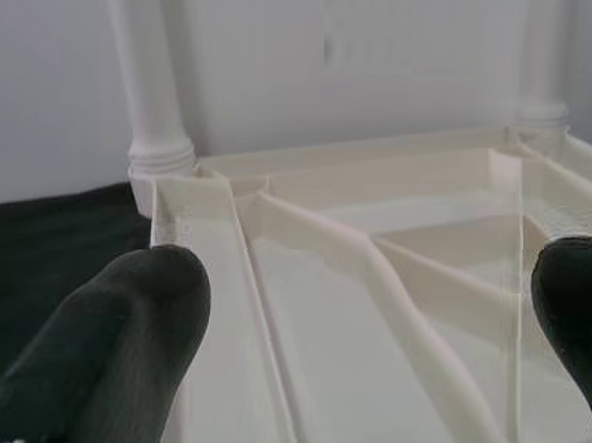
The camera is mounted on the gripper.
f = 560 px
Q1. I want to know how far the spot at (230, 37) is from the camera. Report lengths in mm. A rough figure will do.
A1. 467mm

Q2. Could you estimate how far the spot at (246, 180) is from the camera, in mm? A rough figure will do.
A2. 429mm

Q3. What is the distance between the camera and the spot at (433, 157), in mm? A rough figure will do.
A3. 445mm

Q4. Find the distance between the spot at (151, 287) and the camera. Report lengths in mm. A rough figure will do.
A4. 82mm

